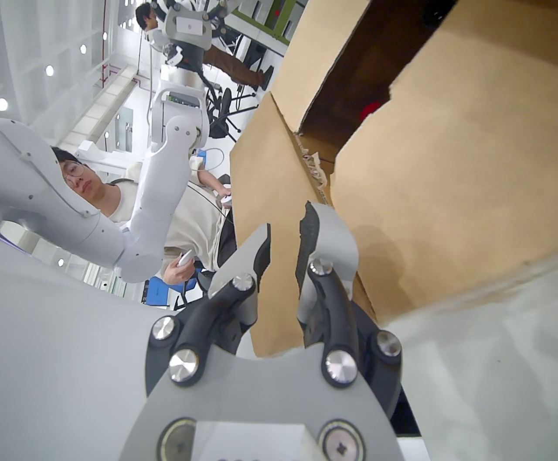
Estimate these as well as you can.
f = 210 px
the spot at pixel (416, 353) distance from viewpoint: 8.7 inches
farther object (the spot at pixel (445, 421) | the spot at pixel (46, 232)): The spot at pixel (46, 232)
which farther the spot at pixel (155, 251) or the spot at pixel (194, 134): The spot at pixel (155, 251)
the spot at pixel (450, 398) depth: 7.1 inches
